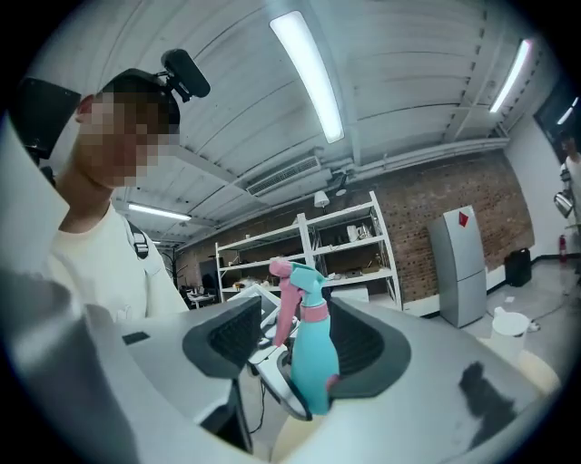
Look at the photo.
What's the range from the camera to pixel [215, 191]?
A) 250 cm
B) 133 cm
A
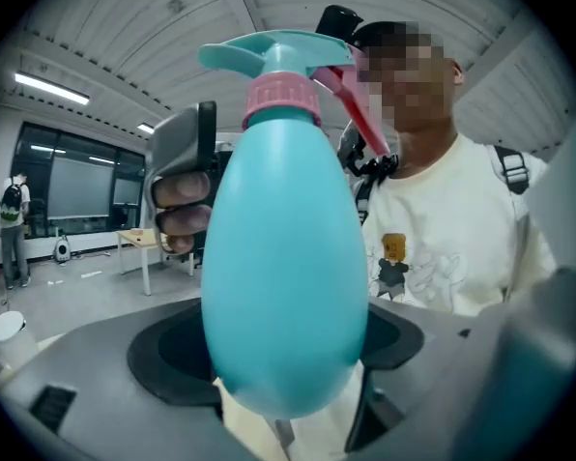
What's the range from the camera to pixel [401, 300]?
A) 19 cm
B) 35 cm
A
